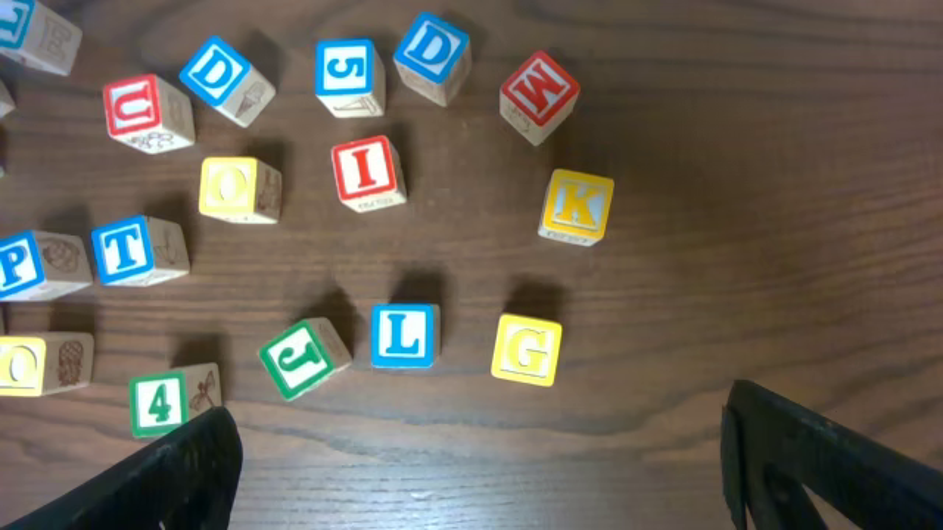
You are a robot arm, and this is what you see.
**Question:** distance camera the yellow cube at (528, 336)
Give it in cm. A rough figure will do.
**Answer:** 23 centimetres

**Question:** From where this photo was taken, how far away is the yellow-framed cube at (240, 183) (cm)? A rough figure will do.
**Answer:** 25 centimetres

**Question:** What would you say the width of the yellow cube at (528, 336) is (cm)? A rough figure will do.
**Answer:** 3 centimetres

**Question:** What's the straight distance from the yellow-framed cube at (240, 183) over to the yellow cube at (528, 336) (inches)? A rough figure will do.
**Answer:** 6 inches

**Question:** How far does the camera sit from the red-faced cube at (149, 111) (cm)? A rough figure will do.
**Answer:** 25 centimetres

